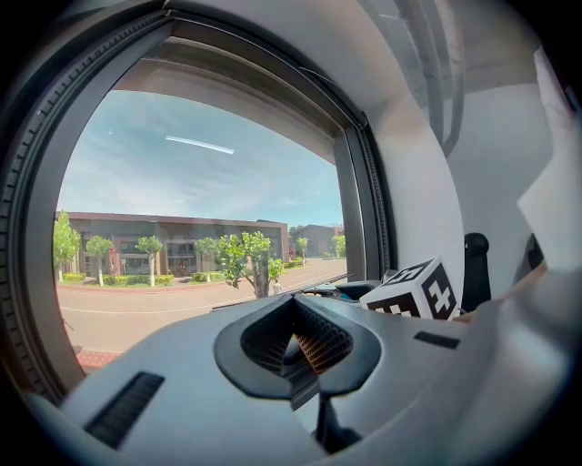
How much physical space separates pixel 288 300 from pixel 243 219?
0.311m

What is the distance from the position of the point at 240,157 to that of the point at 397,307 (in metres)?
0.450

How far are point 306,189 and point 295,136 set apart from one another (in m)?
0.222

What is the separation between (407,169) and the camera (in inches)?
16.52

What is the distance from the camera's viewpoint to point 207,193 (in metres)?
0.308

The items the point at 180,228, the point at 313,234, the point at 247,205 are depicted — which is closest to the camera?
the point at 180,228

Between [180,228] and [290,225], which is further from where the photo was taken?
[290,225]

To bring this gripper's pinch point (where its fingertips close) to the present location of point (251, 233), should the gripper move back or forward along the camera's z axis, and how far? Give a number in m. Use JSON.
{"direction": "forward", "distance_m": 0.266}

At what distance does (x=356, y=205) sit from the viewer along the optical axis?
1.760 ft

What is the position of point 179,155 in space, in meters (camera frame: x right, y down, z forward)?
(-0.277, -0.180, 0.257)

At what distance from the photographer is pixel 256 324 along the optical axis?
0.065 metres

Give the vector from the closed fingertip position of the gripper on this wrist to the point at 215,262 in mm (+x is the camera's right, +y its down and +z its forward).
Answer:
(-202, 34, 207)

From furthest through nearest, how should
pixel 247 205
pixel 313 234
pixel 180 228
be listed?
pixel 313 234, pixel 247 205, pixel 180 228

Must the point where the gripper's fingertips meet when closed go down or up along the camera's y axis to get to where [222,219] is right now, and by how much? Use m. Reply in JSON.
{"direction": "up", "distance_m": 0.076}

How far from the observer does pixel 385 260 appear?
1.438 ft

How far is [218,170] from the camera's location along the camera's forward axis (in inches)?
12.71

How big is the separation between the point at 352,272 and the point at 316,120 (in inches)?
27.57

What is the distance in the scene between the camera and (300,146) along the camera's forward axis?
1.614 feet

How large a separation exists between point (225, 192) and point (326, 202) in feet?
1.267

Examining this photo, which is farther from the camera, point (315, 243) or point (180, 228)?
point (315, 243)

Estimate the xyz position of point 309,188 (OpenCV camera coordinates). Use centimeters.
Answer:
(6.7, -15.2, 51.0)

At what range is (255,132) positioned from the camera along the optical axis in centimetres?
38.1

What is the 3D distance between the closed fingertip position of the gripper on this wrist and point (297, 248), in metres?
0.354

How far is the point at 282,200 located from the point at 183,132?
1.141ft

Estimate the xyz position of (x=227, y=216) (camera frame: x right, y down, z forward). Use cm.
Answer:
(-16.9, -3.2, 34.0)

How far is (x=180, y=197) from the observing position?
266 mm

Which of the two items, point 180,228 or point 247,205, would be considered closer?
point 180,228
